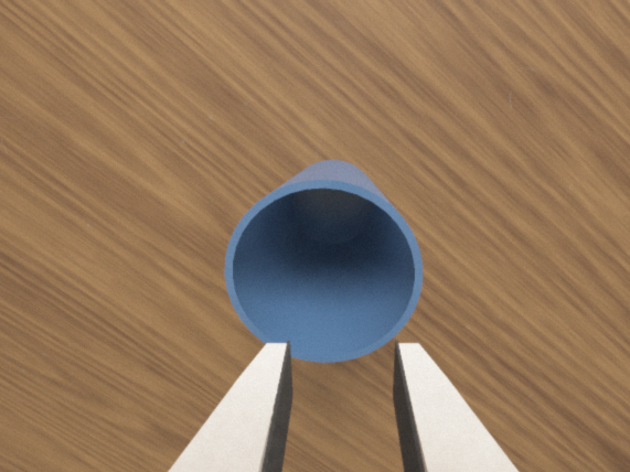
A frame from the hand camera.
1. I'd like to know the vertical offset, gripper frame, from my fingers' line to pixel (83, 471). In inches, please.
down by 8.6
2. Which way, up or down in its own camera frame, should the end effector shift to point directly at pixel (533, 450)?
down
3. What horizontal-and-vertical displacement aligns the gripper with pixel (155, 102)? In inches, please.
left by 4.1 / up by 1.9
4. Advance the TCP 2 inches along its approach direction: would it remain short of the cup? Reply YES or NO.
YES
